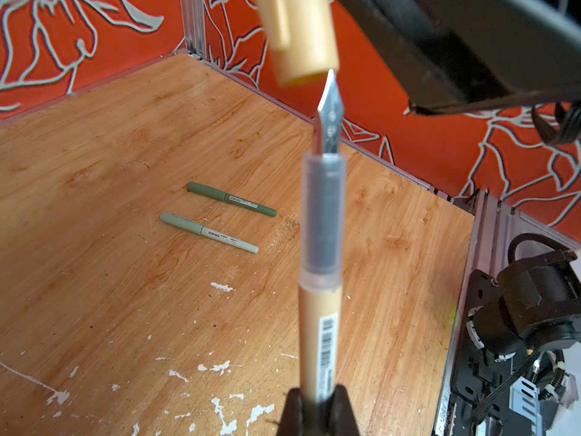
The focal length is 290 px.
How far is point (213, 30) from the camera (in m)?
0.674
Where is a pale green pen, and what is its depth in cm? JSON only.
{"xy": [178, 221], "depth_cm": 39.5}
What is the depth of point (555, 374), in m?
0.396
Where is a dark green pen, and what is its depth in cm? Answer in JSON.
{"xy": [201, 189], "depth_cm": 43.5}
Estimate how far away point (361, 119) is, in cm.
63.9
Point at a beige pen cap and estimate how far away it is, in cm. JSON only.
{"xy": [295, 13], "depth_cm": 5.3}
